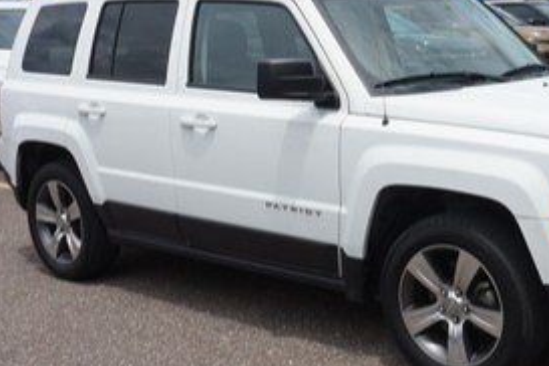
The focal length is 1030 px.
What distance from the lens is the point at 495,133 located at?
4.21 m

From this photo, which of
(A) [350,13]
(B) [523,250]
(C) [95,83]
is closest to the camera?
(B) [523,250]

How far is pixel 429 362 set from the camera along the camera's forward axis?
449cm

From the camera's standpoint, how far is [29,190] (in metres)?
6.77

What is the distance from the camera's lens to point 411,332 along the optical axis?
179 inches

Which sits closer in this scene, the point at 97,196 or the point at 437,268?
the point at 437,268

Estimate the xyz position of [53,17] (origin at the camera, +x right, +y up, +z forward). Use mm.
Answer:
(-1351, 1021, 6525)

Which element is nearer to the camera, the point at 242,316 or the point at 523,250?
the point at 523,250

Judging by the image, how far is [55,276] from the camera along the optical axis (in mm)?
6736

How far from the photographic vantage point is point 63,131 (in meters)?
6.24

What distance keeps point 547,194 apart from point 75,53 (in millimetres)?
3298

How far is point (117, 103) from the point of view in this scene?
19.2ft

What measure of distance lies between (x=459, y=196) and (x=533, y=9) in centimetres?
1705

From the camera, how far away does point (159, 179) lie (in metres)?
5.67

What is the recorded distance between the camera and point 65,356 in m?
5.20

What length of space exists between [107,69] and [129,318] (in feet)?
4.70

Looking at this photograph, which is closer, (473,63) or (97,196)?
(473,63)

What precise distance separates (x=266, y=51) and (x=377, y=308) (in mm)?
1569

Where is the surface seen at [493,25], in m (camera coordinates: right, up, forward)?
(1.22, 0.88, 5.65)

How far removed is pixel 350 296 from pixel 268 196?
66cm

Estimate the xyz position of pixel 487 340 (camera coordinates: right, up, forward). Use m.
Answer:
(0.92, -0.68, 4.39)

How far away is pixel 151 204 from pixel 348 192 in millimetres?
1485

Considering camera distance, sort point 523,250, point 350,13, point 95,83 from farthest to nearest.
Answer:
1. point 95,83
2. point 350,13
3. point 523,250
